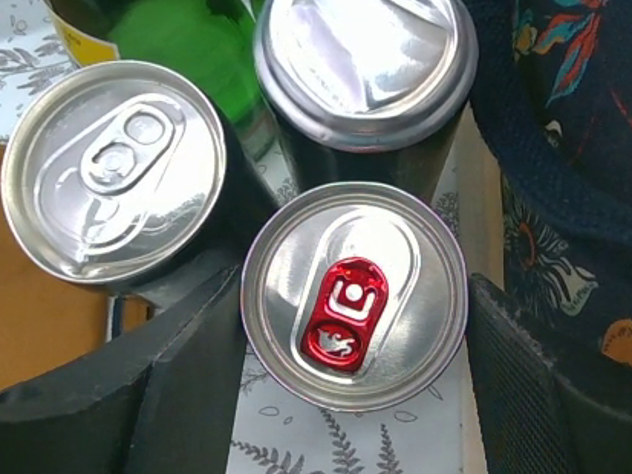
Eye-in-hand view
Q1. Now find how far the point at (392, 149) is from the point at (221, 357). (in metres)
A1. 0.059 m

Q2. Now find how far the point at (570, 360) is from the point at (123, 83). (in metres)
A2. 0.117 m

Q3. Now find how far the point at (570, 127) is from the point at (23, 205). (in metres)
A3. 0.137 m

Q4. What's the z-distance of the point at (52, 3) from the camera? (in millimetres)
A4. 179 mm

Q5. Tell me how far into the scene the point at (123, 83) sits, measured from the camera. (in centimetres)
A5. 14.7 cm

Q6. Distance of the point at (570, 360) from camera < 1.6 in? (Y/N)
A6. N

